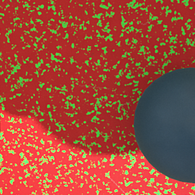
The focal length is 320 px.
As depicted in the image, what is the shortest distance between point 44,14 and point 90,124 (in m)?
0.050

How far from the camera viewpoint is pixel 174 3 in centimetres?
12.2

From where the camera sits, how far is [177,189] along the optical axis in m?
0.140

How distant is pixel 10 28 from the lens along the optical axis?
13.2 cm

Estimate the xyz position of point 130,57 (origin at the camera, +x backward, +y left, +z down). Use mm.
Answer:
(-129, -14, -16)

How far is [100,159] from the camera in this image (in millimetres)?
141

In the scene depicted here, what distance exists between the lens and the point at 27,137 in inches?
5.60

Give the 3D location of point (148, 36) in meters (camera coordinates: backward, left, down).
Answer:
(-0.126, -0.020, -0.024)

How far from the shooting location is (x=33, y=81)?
0.136 m

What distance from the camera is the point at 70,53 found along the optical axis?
13.1 cm

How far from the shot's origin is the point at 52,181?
0.146 m

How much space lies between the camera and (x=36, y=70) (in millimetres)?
135

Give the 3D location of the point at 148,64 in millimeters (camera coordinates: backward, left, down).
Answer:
(-129, -21, -13)
